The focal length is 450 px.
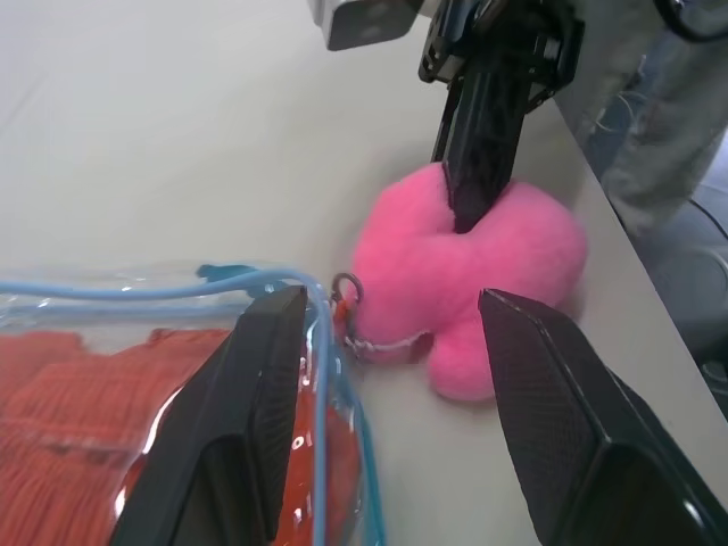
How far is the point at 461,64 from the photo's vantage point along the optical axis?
0.193 meters

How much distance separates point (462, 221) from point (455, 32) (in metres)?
0.075

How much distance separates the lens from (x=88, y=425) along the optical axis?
0.171 metres

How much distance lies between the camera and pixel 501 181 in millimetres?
190

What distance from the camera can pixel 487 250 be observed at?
6.96 inches

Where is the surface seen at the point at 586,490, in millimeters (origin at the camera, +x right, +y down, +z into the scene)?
(31, 30, 62)

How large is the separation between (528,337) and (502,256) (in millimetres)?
102

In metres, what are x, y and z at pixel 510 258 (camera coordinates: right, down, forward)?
(0.057, -0.006, 0.174)

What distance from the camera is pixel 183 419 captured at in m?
0.062

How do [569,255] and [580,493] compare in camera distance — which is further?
[569,255]

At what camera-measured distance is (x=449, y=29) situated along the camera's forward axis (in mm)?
176

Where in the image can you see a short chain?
(348, 298)

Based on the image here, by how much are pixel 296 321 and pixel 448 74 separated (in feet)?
0.513

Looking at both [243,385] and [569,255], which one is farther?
[569,255]

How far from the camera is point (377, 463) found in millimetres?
180

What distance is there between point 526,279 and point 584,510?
4.66 inches

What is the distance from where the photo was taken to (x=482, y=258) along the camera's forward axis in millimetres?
175

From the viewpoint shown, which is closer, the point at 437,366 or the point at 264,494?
the point at 264,494
